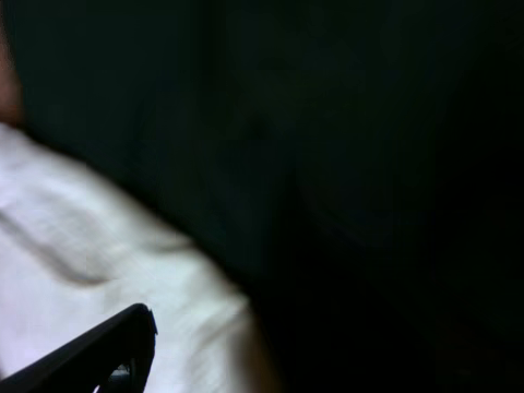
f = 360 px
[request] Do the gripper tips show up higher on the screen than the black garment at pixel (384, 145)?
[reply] No
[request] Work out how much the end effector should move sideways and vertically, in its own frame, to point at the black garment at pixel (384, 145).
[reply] 0.038 meters right, 0.029 meters up
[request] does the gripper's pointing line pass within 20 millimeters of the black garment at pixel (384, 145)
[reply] No
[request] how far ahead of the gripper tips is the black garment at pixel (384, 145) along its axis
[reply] 0.070 meters
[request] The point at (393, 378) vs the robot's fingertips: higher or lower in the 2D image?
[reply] Lower
